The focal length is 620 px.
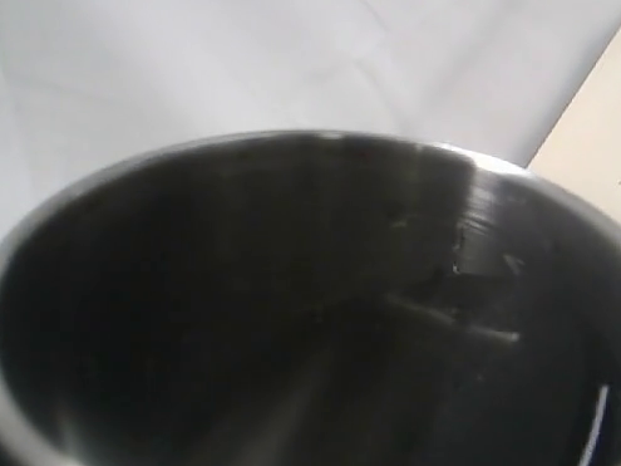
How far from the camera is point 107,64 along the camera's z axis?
0.349 m

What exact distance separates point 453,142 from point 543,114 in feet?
0.416

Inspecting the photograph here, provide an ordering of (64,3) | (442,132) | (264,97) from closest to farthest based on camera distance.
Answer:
(64,3) → (264,97) → (442,132)

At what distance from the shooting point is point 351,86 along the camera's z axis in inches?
17.05

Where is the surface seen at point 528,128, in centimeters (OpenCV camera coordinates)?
(19.6, -9.4, 55.0)

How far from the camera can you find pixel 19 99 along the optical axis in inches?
12.84

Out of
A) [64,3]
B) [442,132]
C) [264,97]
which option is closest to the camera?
[64,3]

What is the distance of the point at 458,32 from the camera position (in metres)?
0.495

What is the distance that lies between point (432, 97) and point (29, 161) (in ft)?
0.961

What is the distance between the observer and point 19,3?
0.327 m

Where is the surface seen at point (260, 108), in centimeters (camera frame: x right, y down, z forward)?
(-3.2, -7.9, 39.3)

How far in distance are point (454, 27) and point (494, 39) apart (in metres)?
0.050

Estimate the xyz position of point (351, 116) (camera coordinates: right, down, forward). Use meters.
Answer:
(0.029, -0.082, 0.434)

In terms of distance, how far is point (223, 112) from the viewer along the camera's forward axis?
0.381 metres

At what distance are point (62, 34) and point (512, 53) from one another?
1.217ft

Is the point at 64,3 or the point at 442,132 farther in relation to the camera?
the point at 442,132

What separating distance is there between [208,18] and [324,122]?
3.94 inches

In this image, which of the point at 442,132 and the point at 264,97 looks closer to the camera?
the point at 264,97

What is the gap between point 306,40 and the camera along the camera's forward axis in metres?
0.411

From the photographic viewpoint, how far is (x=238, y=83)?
385mm

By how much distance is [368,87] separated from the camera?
0.441 m

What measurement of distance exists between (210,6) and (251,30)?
0.096 ft

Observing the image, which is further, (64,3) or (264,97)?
(264,97)
